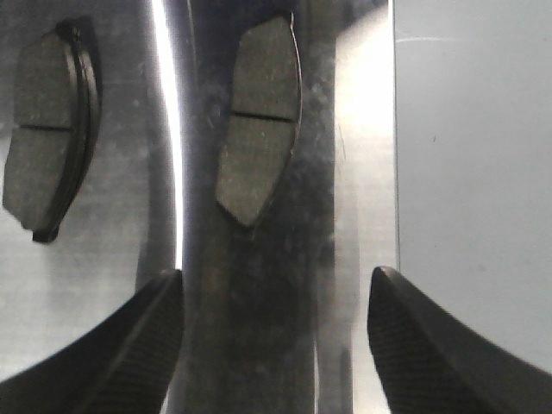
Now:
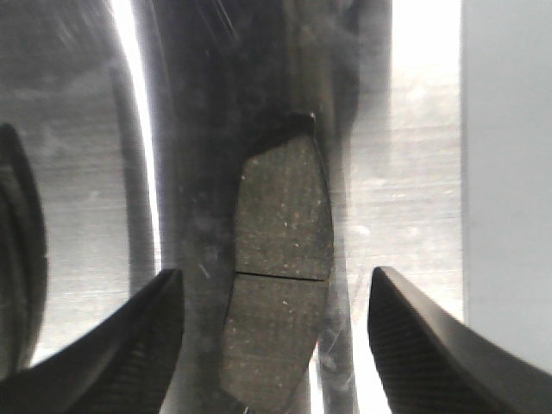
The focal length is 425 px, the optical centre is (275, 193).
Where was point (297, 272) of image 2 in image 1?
[272, 111]
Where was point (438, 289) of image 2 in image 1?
[377, 136]
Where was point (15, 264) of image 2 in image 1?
[83, 102]
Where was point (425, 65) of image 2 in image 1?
out of view
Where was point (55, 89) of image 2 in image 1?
out of view
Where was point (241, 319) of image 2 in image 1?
[232, 146]
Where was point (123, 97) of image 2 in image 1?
out of view
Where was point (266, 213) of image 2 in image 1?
[254, 69]
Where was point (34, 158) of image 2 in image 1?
[105, 39]
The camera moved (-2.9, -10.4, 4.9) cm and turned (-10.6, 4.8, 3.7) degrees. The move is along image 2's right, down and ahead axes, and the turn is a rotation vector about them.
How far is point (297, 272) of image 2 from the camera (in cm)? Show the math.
In image 1: (272, 111)
Lens distortion: small
Corrected for the turn = (272, 111) rotated by (10.6, -4.8, -3.7) degrees = (227, 26)
Parallax in y = 26 - 272 = -246 px
Pixels from centre = 26 - 193 = -167 px
Depth = (focal length * move down - pixels from centre * move ahead) / parallax = (425 * (-10.4) - (-167) * 4.9) / (-246) = (-4420 - (-818.3)) / (-246) = -3601.7 / (-246) = 14.6 cm
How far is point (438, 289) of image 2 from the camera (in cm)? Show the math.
In image 1: (377, 136)
Lens distortion: small
Corrected for the turn = (377, 136) rotated by (10.6, -4.8, -3.7) degrees = (337, 49)
Parallax in y = 49 - 289 = -240 px
Pixels from centre = 49 - 193 = -144 px
Depth = (focal length * move down - pixels from centre * move ahead) / parallax = (425 * (-10.4) - (-144) * 4.9) / (-240) = (-4420 - (-705.6)) / (-240) = -3714.4 / (-240) = 15.5 cm
